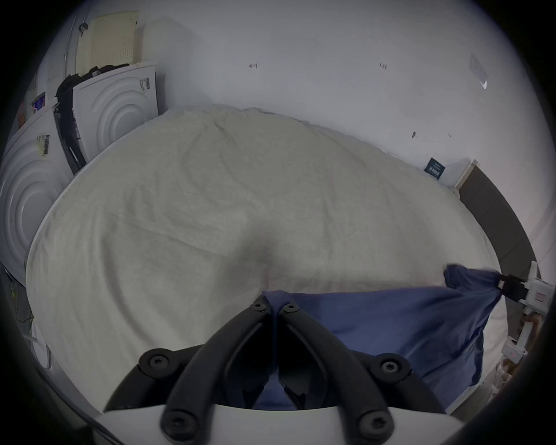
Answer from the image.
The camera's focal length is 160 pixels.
1. How far is pixel column 398, row 109 from pixel column 278, row 284, in inches? A rough figure will do.
roughly 41 inches
2. From this vantage point, how far off is pixel column 202, row 188, in inches? A rough figure will do.
roughly 11 inches
3. I'm wondering how far pixel column 202, row 188 is from pixel column 217, row 84. (in inches) A rough figure will do.
roughly 34 inches
4. Where along the depth axis is pixel column 357, row 205, counting from the camera, in inches? A rough figure will do.
roughly 13 inches
5. Guess how far pixel column 217, row 84 is from the lens. (in inches) A rough figure will do.
roughly 27 inches
6. What's the camera depth reading for pixel column 168, row 236, in inches? A rough figure will do.
roughly 9 inches
